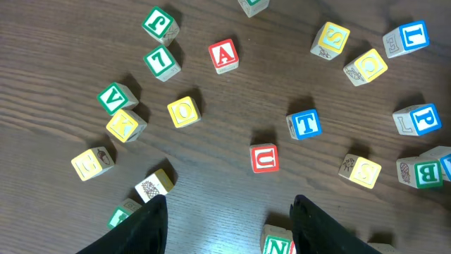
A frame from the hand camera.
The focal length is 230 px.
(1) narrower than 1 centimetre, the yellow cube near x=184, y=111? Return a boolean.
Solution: false
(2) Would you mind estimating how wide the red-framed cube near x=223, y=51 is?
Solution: roughly 3.0 centimetres
